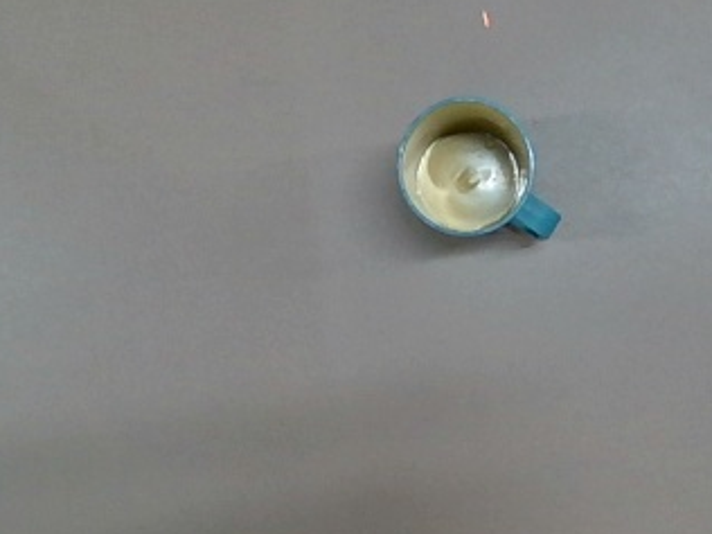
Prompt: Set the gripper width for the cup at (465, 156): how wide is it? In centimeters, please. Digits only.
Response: 9.0

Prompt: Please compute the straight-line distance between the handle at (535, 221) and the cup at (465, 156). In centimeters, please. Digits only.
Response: 7.0

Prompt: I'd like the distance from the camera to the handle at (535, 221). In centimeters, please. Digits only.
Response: 59.4

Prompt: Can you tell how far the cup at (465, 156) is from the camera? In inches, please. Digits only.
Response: 24.1

